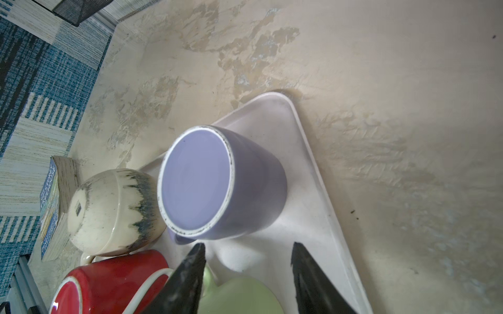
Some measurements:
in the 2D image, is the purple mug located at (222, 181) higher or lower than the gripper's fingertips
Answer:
higher
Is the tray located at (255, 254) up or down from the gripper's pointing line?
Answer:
down
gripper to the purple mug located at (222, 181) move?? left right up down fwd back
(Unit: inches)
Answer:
left by 0.6 inches; up by 0.9 inches; forward by 1.3 inches
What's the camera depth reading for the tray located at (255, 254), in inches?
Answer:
7.0 inches
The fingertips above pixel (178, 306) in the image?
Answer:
yes
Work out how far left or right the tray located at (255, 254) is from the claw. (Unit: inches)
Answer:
right by 0.4 inches
